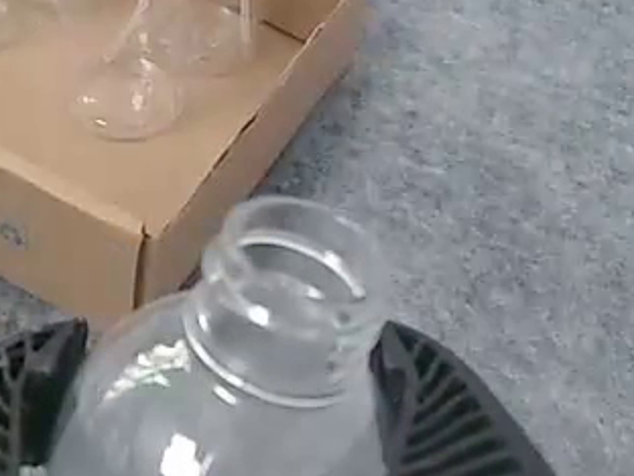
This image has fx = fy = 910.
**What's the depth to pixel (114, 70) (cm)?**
31.8 cm

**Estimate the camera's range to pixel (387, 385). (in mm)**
119 mm

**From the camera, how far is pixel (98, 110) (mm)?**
303 mm

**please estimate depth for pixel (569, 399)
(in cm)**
27.5 cm

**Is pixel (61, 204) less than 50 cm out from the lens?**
Yep

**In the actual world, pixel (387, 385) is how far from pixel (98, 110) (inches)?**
8.3 in

